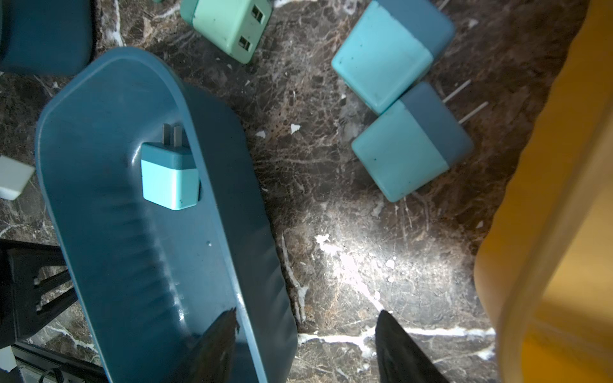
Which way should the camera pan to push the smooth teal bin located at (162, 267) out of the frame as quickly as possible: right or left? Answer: Right
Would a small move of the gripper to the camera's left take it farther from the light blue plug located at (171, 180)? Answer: No
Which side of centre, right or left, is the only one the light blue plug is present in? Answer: Left
